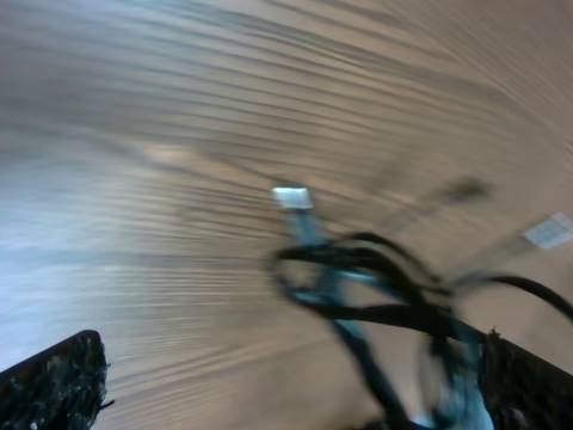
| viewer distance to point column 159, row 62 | 8 inches. |
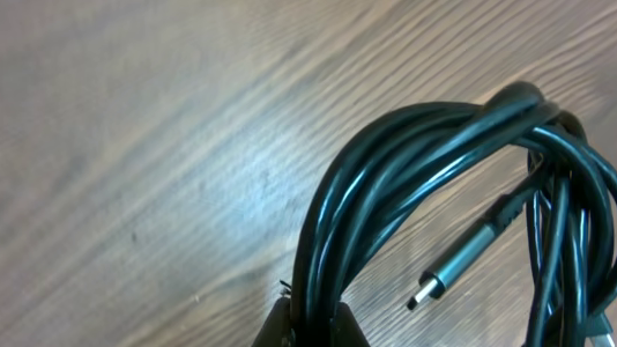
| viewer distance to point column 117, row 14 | 11 inches. |
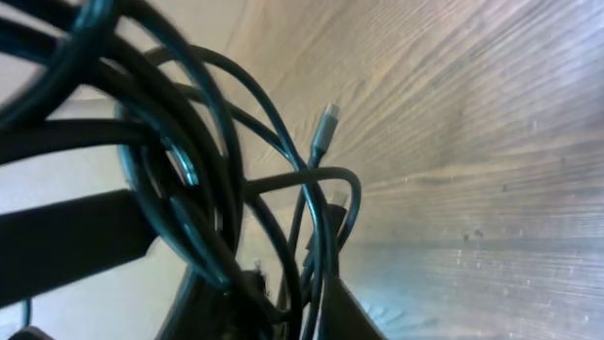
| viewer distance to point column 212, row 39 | 26 inches. |
